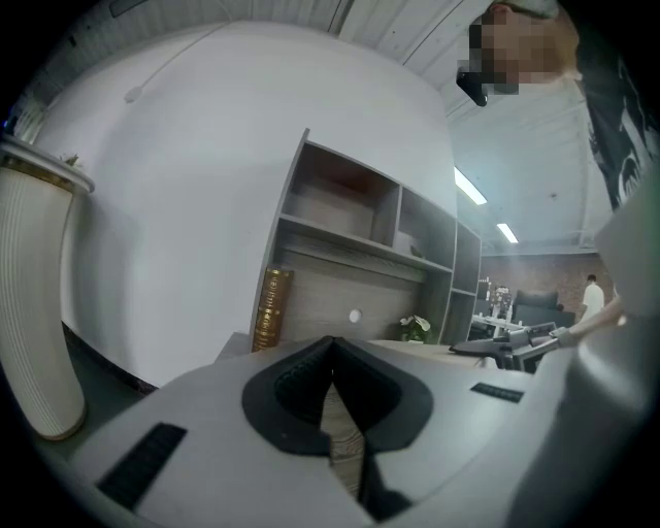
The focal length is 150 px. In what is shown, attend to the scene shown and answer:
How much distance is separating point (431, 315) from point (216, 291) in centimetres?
76.1

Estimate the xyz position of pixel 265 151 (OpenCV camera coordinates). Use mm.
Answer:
(-222, -376, 432)

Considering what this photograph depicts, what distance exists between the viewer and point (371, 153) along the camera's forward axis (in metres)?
0.56

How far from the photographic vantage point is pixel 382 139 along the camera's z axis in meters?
0.58

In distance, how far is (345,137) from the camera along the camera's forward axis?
20.50 inches

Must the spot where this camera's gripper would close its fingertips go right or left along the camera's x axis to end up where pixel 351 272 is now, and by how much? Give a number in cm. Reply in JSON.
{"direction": "right", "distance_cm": 5.5}

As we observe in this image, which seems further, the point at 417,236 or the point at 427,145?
the point at 427,145

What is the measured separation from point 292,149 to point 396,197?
15.22 inches

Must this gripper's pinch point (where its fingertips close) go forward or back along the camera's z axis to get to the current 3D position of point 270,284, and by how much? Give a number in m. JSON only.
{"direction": "forward", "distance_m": 0.186}

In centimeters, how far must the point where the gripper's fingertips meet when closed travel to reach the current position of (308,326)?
39.5

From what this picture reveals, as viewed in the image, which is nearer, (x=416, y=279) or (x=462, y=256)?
(x=416, y=279)

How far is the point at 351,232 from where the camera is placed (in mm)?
511

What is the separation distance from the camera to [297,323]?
456 millimetres

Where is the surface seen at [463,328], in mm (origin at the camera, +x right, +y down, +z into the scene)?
(628, 312, 580)

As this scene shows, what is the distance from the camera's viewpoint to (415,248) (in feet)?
1.80

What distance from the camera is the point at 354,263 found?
0.50 meters

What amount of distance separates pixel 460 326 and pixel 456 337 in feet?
0.20

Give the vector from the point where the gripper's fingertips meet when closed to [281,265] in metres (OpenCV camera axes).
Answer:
(-0.155, -0.047, 0.329)

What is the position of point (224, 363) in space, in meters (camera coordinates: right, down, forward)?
(-0.055, 0.051, 0.062)

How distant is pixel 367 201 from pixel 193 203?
0.58 meters

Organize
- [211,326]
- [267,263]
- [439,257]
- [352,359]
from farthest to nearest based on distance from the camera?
1. [439,257]
2. [211,326]
3. [267,263]
4. [352,359]

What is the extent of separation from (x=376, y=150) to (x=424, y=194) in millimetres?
305

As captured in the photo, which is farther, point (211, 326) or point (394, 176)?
point (394, 176)

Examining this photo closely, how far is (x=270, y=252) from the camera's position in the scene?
1.065 feet

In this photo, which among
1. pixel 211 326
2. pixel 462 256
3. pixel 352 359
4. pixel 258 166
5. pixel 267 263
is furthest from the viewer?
pixel 462 256

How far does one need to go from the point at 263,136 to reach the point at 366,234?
50.5 cm

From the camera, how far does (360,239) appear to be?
0.38 metres
